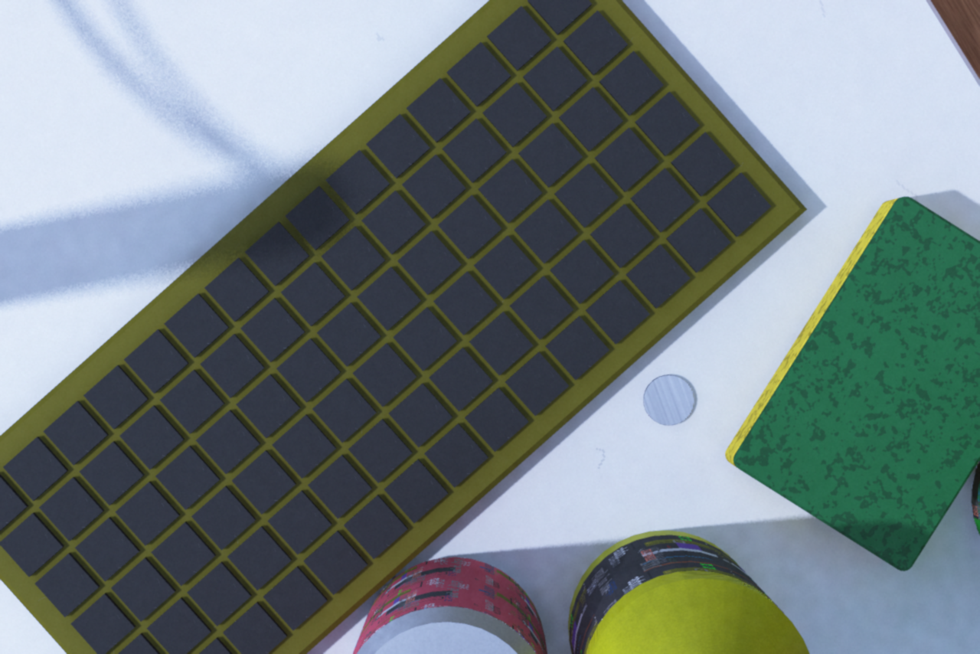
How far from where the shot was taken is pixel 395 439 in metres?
0.689

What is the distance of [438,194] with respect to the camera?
2.258ft

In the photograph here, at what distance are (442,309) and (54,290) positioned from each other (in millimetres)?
141

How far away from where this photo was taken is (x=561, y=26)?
2.255ft

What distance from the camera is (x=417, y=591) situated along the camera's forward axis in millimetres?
629

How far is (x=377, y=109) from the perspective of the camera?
2.266 feet

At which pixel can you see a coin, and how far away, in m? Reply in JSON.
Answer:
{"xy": [668, 400], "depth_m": 0.704}

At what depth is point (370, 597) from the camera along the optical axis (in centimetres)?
70.7

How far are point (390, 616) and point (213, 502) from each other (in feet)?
0.375

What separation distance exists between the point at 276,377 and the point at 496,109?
0.122m

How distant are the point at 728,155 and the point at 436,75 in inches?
4.21

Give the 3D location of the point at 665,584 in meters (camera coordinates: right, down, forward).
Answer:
(0.052, 0.077, 0.583)

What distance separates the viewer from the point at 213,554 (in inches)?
27.16

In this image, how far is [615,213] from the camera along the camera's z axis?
0.688m

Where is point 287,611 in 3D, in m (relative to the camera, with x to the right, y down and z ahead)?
(-0.071, 0.100, 0.690)
